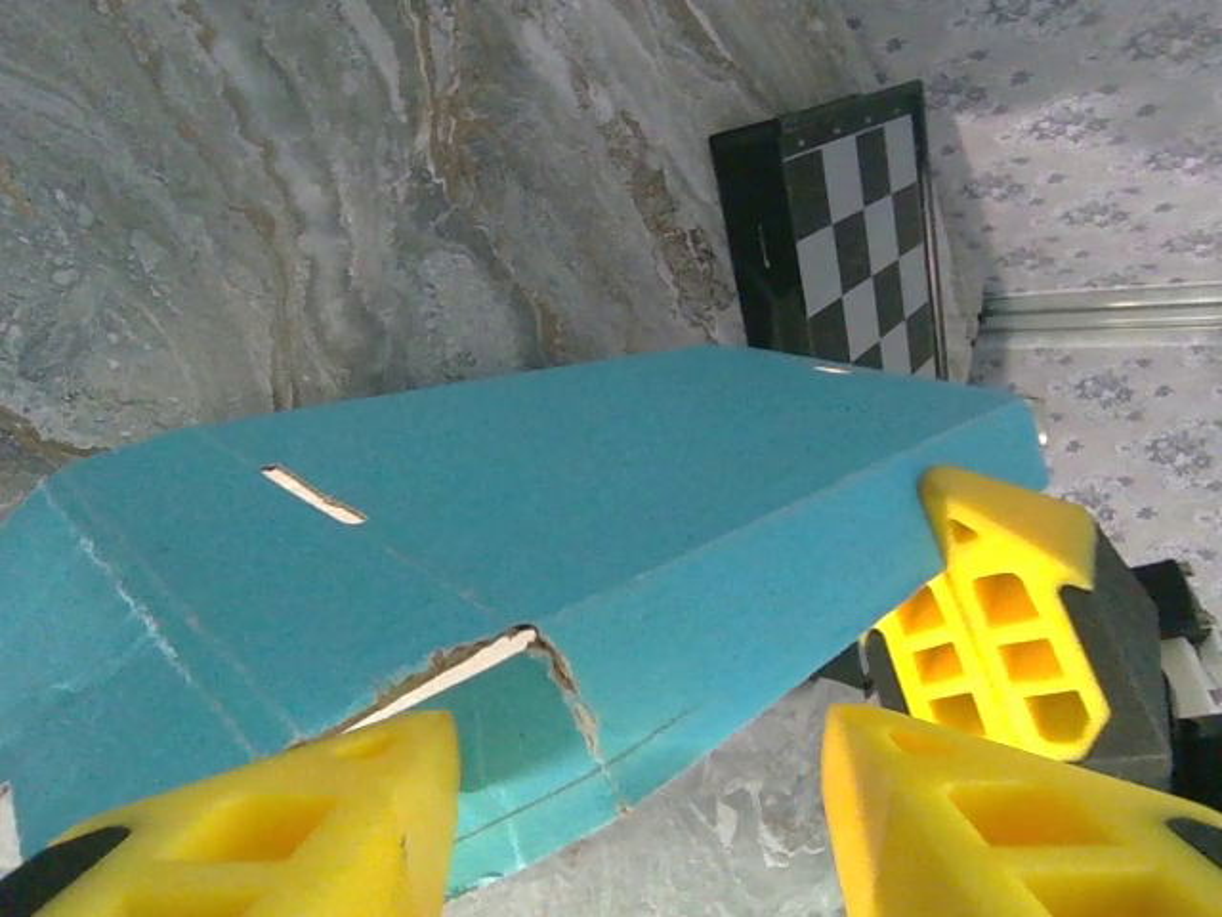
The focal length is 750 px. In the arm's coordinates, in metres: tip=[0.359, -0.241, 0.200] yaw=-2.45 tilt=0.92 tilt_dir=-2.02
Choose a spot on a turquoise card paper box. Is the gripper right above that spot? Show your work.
Turquoise card paper box: pixel (684, 524)
Spot straight below the gripper: (565, 715)
Gap right in the image ≈ 0.039 m
Gap up in the image ≈ 0.019 m
Image right, in the arm's axes = (cos(yaw), sin(yaw)) = (cos(-2.45), sin(-2.45)) = (-0.770, -0.638)
Image up, in the arm's axes = (-sin(yaw), cos(yaw)) = (0.638, -0.770)
Move = gap right × image right + gap up × image up = 0.039 × (-0.770, -0.638) + 0.019 × (0.638, -0.770) = (-0.018, -0.040) m
Goal = tip + move = (0.359, -0.241) + (-0.018, -0.040) = (0.341, -0.281) m
Length of the move = √((-0.018)² + (-0.040)²) = 0.044 m
Lined up (within 0.02 m)? 0.044 ≥ 0.02, so no
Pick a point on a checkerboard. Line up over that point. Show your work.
Checkerboard: pixel (833, 230)
Spot straight below the gripper: (565, 715)
Gap right in the image ≈ 0.325 m
Gap up in the image ≈ 0.126 m
Image right, in the arm's axes = (cos(yaw), sin(yaw)) = (cos(-2.45), sin(-2.45)) = (-0.770, -0.638)
Image up, in the arm's axes = (-sin(yaw), cos(yaw)) = (0.638, -0.770)
Move = gap right × image right + gap up × image up = 0.325 × (-0.770, -0.638) + 0.126 × (0.638, -0.770) = (-0.170, -0.304) m
Goal = tip + move = (0.359, -0.241) + (-0.170, -0.304) = (0.189, -0.545) m
Length of the move = √((-0.170)² + (-0.304)²) = 0.348 m
Lined up to begin with (within 0.02 m)? 0.348 ≥ 0.02, so no
